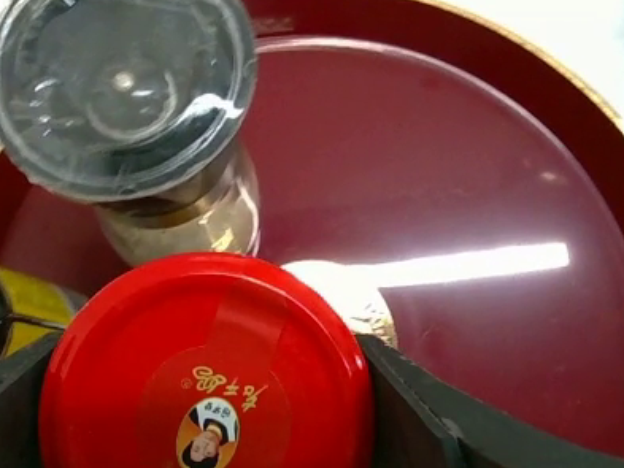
Any idea how far the red tray at (x=621, y=208) is from the surface at (x=7, y=291)?
Answer:
about 241 mm
I want to know how far the silver-topped shaker at (x=123, y=73) is from the camera.
Answer:
about 135 mm
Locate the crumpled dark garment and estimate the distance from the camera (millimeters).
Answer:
This photo doesn't show any crumpled dark garment.
